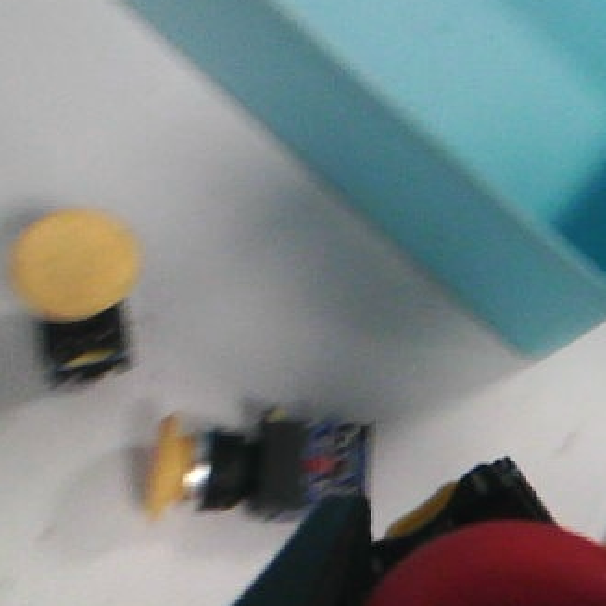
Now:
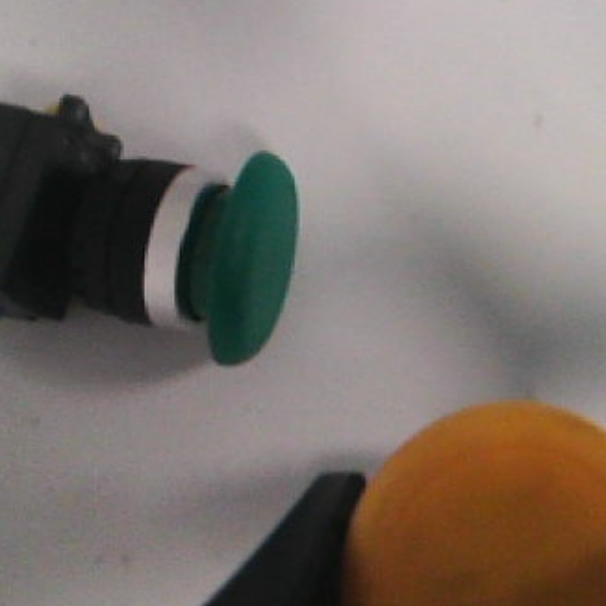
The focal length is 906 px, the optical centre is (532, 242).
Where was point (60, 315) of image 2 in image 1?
out of view
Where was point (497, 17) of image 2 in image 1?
[76, 94]
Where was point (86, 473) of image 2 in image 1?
out of view
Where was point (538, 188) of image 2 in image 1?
[112, 173]
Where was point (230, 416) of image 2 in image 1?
out of view
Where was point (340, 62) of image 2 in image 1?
out of view
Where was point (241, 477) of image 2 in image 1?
out of view
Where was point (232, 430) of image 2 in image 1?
out of view
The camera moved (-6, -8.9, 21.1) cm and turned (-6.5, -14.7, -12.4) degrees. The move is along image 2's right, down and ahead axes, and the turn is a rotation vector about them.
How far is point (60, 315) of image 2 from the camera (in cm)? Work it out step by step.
In image 1: out of view, so can't triangulate
Depth by eye ≈ 16.5 cm
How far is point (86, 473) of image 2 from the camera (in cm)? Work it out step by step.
In image 1: out of view, so can't triangulate
Depth by eye ≈ 17.0 cm
